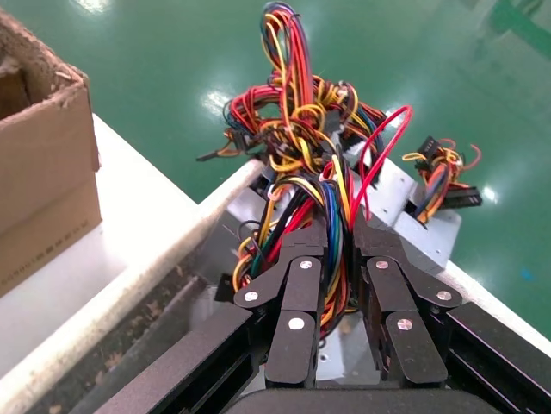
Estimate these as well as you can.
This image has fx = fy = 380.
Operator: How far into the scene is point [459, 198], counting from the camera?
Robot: Somewhere near 36.9 cm.
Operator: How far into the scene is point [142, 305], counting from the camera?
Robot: Somewhere near 37.4 cm.
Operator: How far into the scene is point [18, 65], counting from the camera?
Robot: Somewhere near 40.0 cm.
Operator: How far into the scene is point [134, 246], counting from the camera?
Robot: Somewhere near 60.8 cm.
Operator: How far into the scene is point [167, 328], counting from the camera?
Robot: Somewhere near 39.5 cm.
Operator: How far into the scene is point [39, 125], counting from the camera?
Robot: Somewhere near 36.3 cm.
